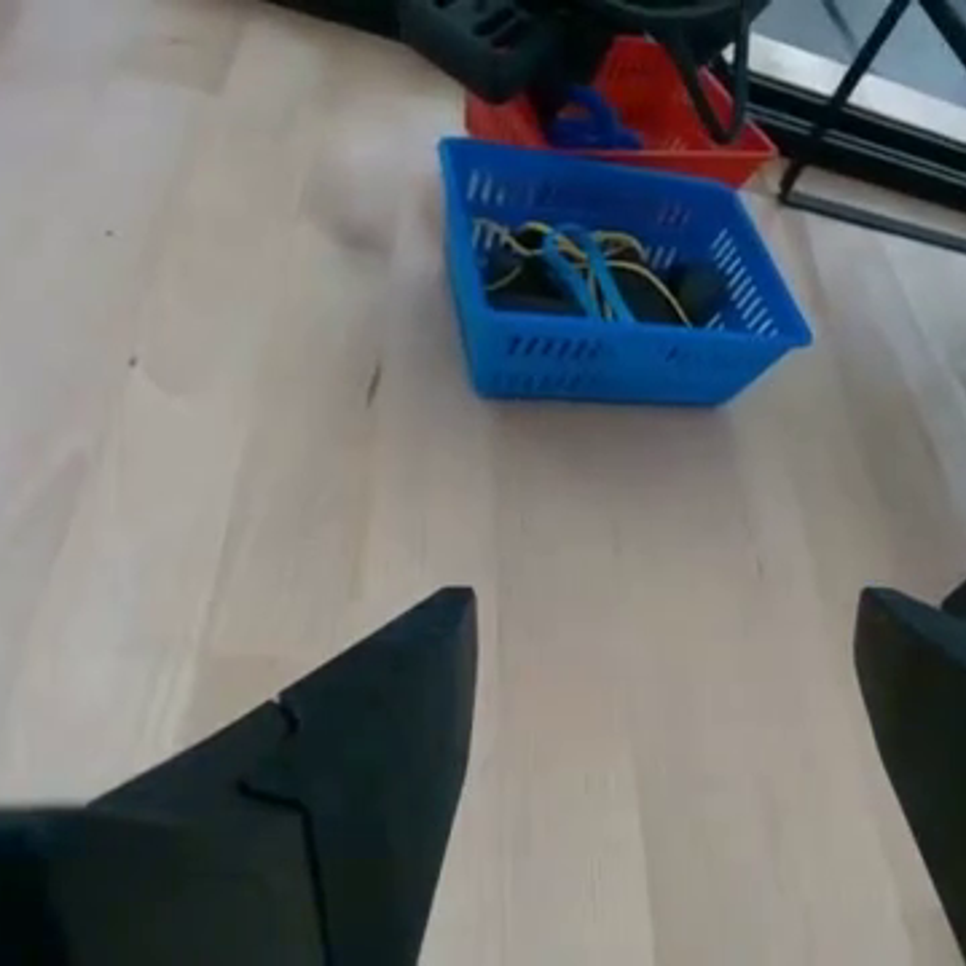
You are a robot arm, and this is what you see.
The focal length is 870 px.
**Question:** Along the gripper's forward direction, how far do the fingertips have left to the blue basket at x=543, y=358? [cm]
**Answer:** 25.2 centimetres in the pointing direction.

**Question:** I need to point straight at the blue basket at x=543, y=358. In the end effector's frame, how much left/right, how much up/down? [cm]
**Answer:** You'd move 3.4 centimetres to the left and 2.3 centimetres down.

